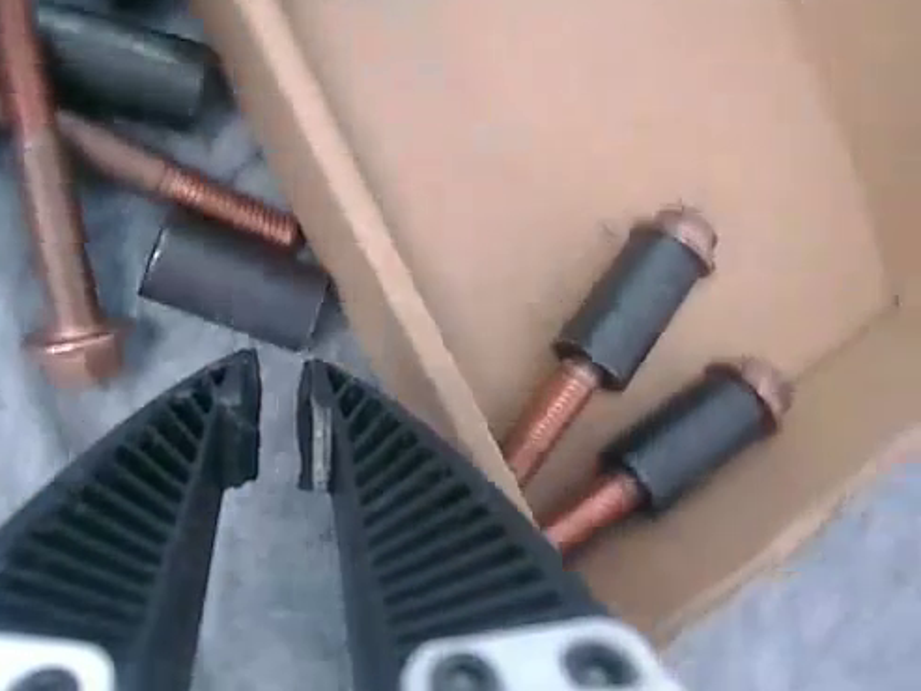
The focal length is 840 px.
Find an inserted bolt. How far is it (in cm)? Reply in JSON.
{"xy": [628, 309], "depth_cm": 19.5}
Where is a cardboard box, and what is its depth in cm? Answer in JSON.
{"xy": [486, 73], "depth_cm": 21.3}
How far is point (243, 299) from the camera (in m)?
0.172
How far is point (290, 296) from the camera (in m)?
0.174
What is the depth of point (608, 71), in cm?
22.4
